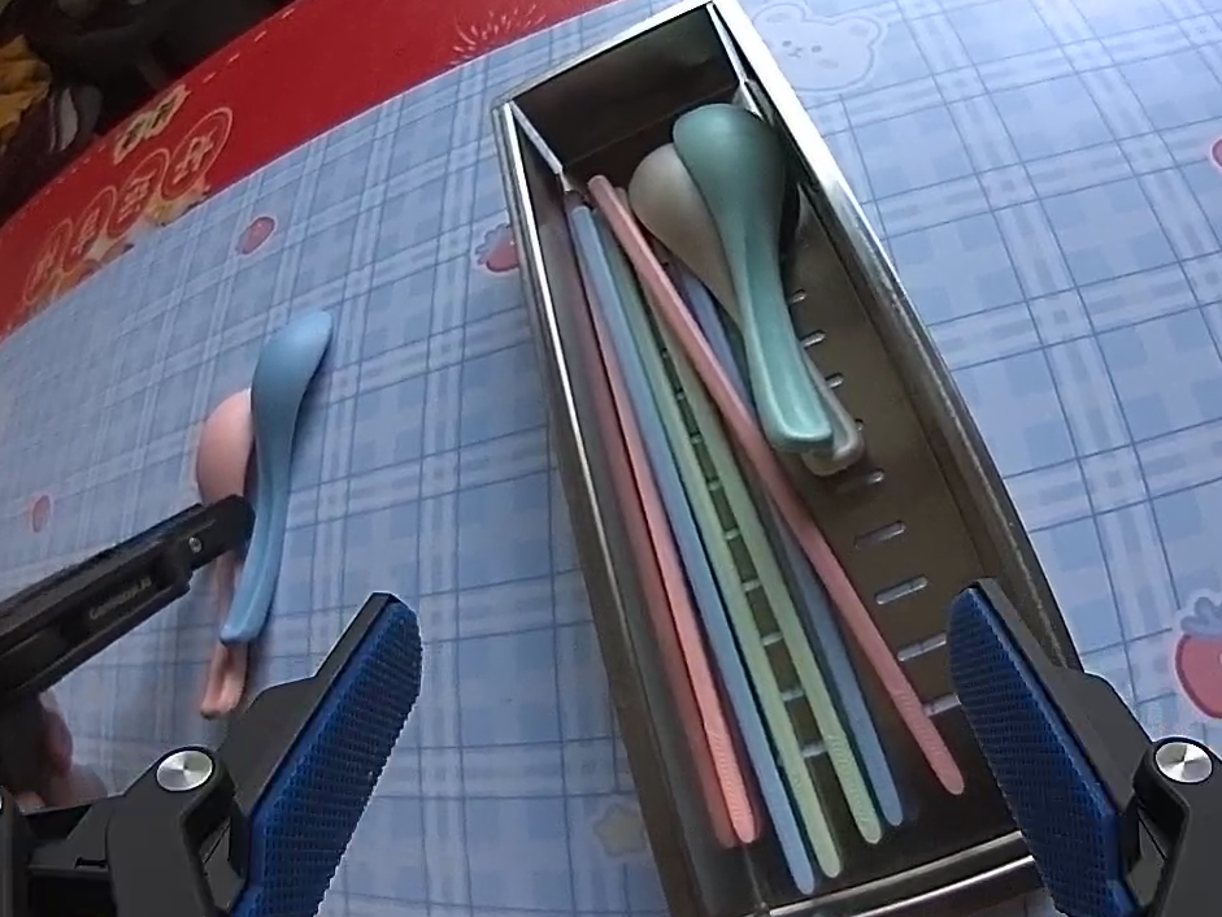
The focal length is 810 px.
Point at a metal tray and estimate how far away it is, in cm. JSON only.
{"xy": [946, 843], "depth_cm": 16.3}
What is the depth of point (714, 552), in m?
0.212
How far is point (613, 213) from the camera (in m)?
0.264
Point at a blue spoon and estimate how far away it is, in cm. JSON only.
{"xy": [288, 356], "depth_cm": 30.1}
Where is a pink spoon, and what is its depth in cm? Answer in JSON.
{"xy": [224, 438], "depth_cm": 29.2}
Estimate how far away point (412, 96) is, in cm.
37.2
